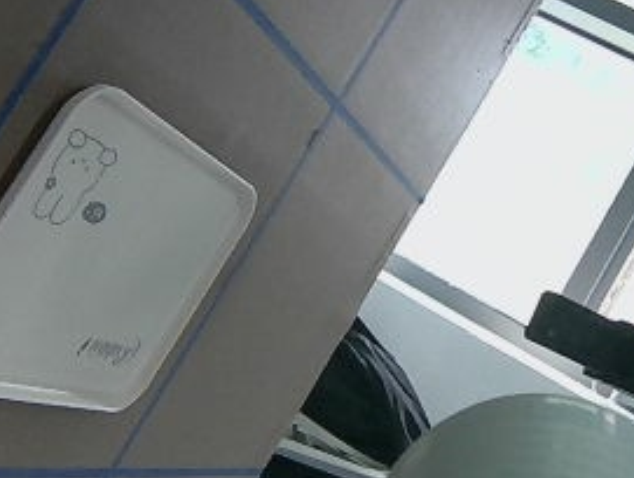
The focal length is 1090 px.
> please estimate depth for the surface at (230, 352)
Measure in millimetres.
1116 mm.
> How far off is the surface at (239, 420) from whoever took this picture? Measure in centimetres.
123.9 cm.
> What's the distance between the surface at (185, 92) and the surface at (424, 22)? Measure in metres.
0.381 m.
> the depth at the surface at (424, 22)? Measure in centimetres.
110.7 cm.
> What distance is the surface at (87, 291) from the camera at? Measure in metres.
0.830 m.
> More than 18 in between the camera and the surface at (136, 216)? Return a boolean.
True
